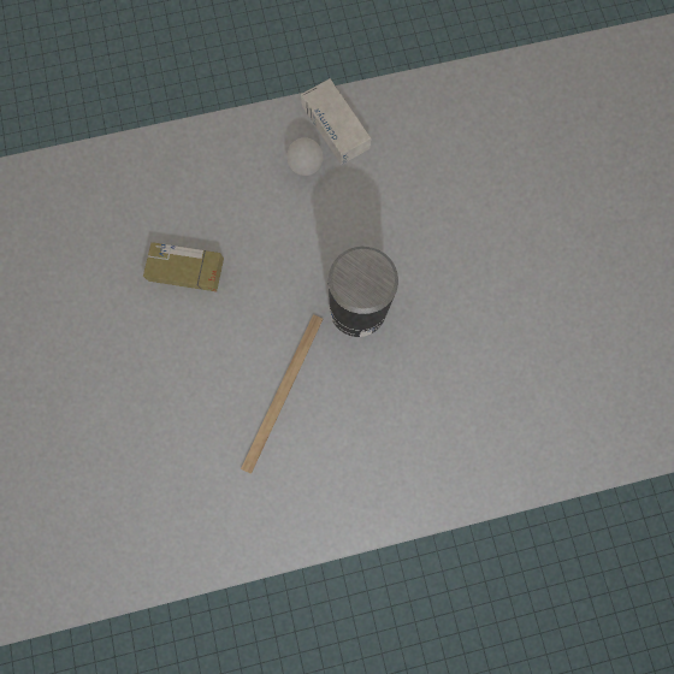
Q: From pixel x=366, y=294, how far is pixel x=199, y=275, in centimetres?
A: approximately 21.6cm
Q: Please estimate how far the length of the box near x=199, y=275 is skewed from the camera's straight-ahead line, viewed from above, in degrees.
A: approximately 82 degrees
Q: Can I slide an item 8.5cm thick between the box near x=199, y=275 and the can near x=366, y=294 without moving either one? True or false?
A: true
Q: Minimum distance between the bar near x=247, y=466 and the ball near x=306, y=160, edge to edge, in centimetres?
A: approximately 16.7cm
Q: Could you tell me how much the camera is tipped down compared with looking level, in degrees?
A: approximately 79 degrees
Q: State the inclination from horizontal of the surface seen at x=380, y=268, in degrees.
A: approximately 0 degrees
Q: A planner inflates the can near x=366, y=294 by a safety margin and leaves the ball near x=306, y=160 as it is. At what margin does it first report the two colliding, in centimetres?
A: approximately 13.7cm
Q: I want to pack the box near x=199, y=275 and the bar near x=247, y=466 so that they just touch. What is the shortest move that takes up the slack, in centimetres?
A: approximately 11.4cm
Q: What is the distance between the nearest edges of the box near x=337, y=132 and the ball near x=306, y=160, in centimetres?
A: approximately 1.6cm
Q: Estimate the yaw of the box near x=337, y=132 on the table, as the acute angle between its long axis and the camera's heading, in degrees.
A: approximately 32 degrees
